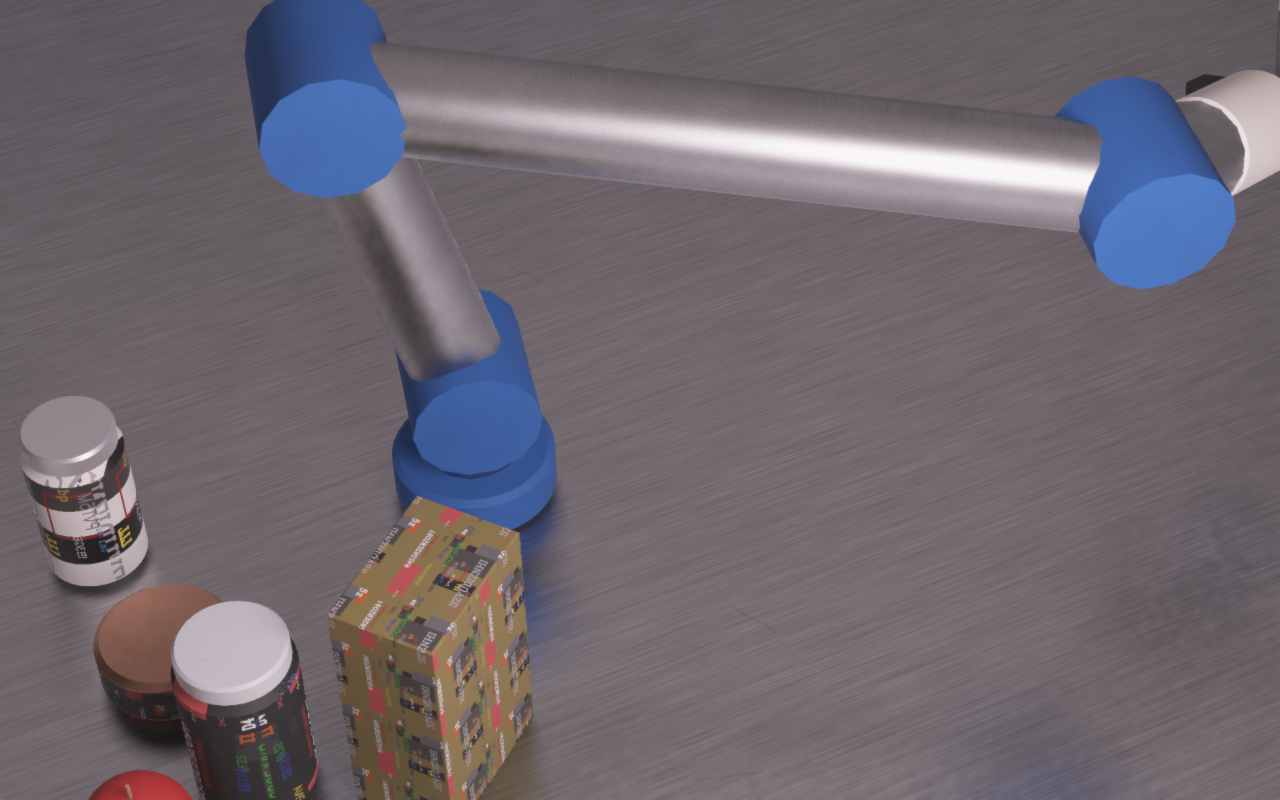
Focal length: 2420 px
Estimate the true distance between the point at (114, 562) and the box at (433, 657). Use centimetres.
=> About 33 centimeters.
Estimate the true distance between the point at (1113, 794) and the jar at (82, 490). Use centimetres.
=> About 64 centimeters.
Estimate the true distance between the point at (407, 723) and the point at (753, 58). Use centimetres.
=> About 76 centimeters.
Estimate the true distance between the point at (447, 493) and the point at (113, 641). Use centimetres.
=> About 23 centimeters.
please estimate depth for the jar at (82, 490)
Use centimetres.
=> About 147 centimeters.
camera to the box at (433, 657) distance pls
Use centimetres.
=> About 128 centimeters.
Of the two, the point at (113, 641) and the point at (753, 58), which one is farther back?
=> The point at (753, 58).
